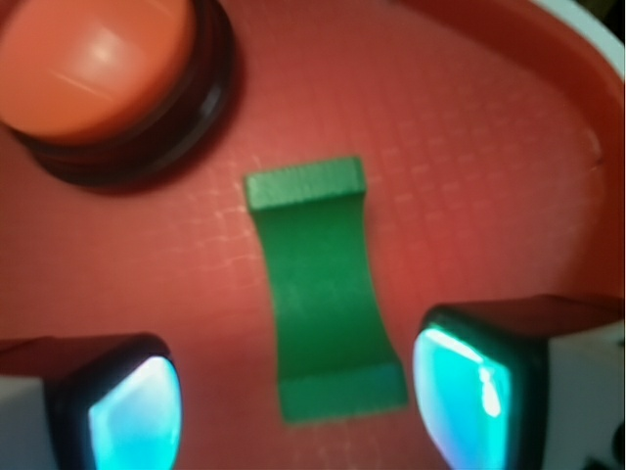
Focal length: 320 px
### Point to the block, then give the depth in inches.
(322,295), 3.7 in

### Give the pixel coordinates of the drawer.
Not in view.

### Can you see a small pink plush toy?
No.

